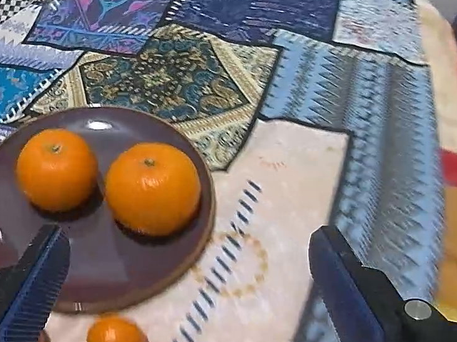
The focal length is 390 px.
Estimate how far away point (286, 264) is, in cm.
24.7
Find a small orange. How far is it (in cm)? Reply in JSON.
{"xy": [116, 339], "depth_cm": 19.5}
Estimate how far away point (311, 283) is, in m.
0.233
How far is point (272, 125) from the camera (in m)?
0.354
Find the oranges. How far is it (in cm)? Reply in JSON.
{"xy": [55, 168], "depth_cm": 26.6}
